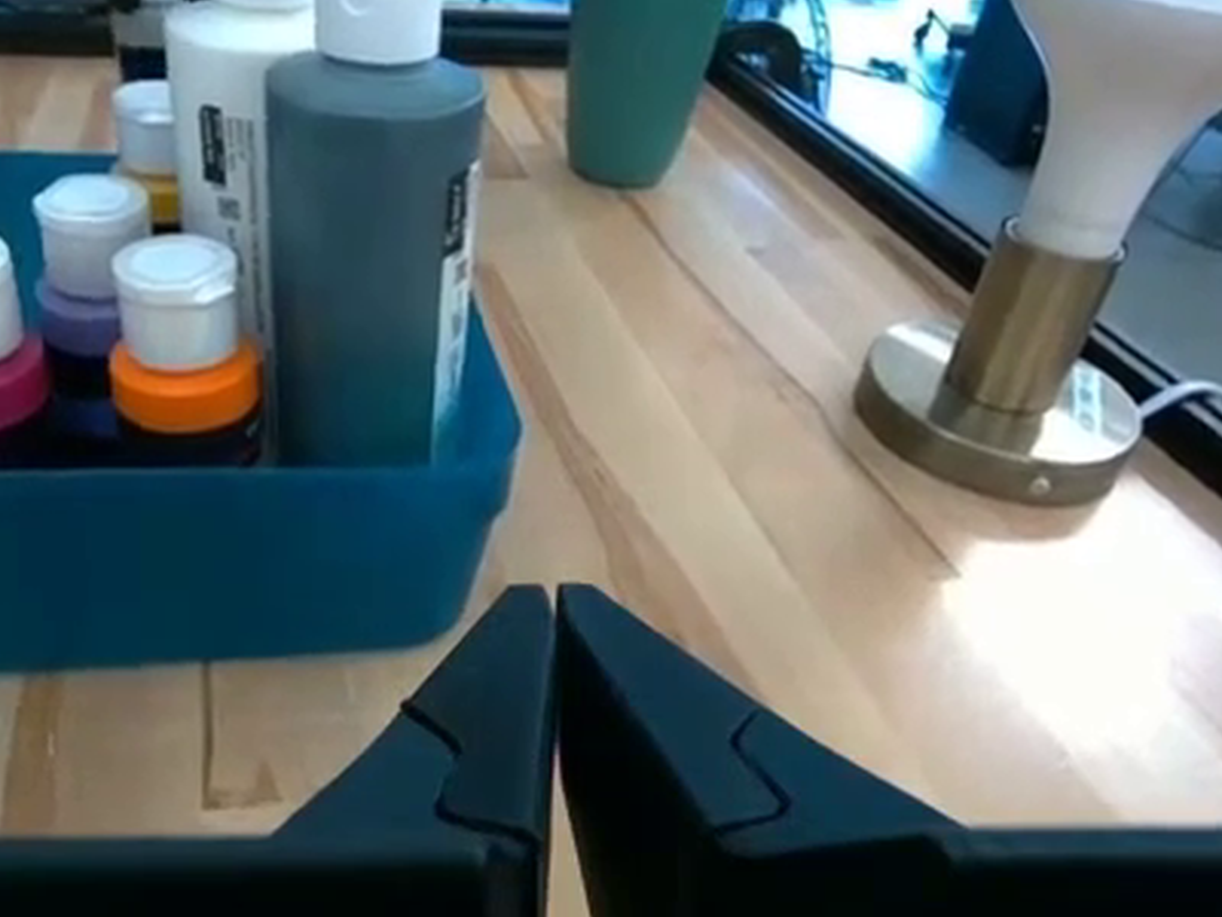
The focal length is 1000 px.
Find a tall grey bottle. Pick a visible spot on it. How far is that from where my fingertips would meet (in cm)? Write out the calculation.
Where the fingertips would meet: pixel (572, 639), depth ≈ 10.9 cm
Tall grey bottle: pixel (371, 105), depth ≈ 20.3 cm
Ahead = object depth - fingertip depth = 20.3 - 10.9 = 9.4 cm
Right of the fingertips ≈ -3.2 cm
Down from the fingertips ≈ -9.3 cm
Total distance = √(ahead² + right² + down²) = √(9.4² + (-3.2)² + (-9.3)²) = 13.6 cm
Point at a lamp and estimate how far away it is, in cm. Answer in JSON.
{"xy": [1177, 13], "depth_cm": 25.6}
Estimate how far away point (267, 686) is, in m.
0.255
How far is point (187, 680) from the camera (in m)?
0.254
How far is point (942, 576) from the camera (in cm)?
31.3
